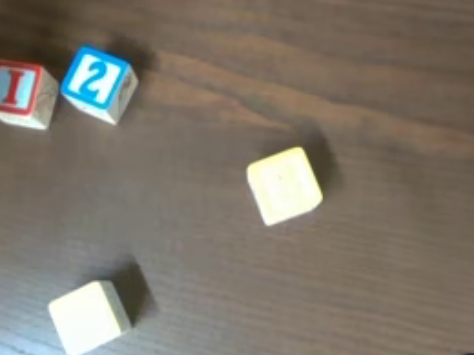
With an aperture of 6.5 cm, is the gripper too narrow for the cube at column 88, row 314? Write 1 for yes and 0 for no. 0
Work out the camera-relative left/right, up/down and forward/back move that takes the red-and-white block at column 22, row 86 to the spot where the cube at column 88, row 314 is. 3.9 cm to the right, 12.0 cm down and 2.5 cm back
